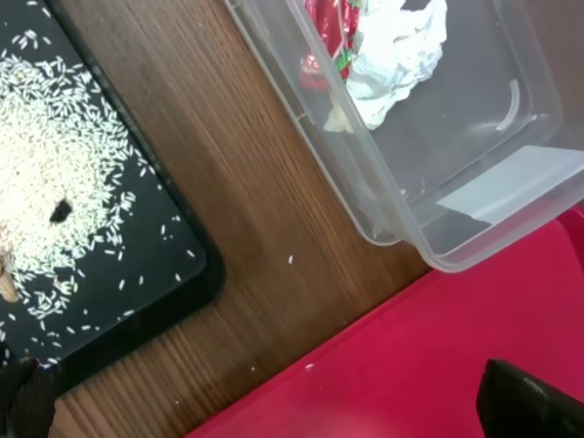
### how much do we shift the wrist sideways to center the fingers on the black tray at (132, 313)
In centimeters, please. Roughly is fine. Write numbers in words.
Nine centimetres left

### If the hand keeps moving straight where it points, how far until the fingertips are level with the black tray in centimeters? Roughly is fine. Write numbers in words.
Eighteen centimetres

